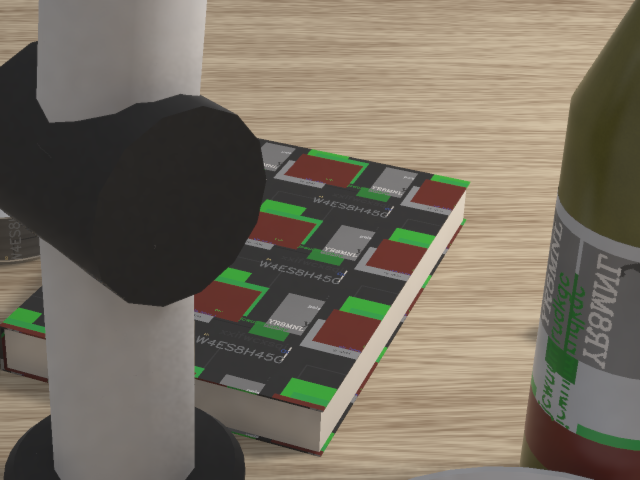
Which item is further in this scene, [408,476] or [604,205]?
[408,476]

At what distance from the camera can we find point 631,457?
1.759ft

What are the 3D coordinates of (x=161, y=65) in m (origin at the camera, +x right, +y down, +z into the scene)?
(-0.051, -0.056, 0.458)

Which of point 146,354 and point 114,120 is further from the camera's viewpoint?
point 146,354

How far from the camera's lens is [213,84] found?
97.3cm

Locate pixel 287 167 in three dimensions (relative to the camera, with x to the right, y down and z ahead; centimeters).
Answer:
(-1.9, -4.2, 81.2)

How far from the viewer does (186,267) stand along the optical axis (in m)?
0.486

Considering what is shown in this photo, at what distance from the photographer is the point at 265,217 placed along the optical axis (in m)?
0.759

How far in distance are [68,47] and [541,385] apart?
22.7cm

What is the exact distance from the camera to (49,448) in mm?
567

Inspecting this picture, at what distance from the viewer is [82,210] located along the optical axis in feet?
1.489

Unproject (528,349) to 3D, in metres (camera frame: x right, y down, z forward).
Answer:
(0.104, 0.054, 0.705)

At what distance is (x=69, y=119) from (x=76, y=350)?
90 millimetres

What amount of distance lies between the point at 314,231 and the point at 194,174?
28.1cm

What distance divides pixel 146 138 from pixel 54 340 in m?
0.103

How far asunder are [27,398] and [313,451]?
0.447 ft

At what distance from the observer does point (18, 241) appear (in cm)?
74.6

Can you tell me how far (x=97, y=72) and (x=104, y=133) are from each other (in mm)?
20

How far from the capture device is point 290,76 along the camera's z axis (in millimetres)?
990

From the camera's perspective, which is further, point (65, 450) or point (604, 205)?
point (65, 450)

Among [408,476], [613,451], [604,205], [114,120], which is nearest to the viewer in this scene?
[114,120]

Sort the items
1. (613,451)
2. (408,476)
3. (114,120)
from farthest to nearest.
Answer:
(408,476) → (613,451) → (114,120)

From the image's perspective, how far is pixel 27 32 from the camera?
1041mm
